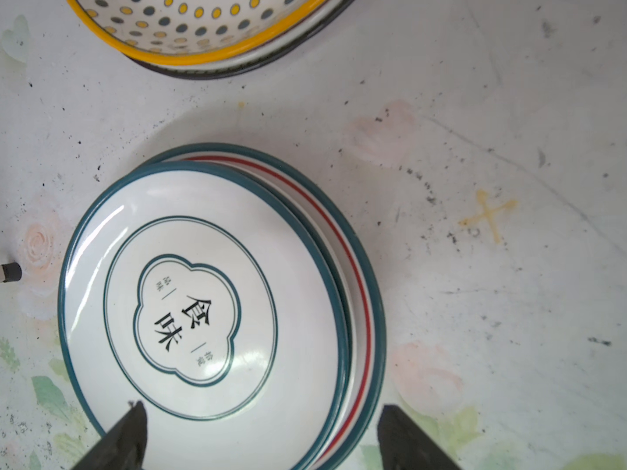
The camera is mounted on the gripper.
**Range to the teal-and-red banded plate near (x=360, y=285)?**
14.5 centimetres

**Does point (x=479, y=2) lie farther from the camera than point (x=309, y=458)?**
yes

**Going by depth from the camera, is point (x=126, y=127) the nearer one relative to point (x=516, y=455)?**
no

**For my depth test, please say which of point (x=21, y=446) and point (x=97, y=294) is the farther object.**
point (x=21, y=446)

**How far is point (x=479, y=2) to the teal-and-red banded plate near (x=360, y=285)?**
14.1 centimetres

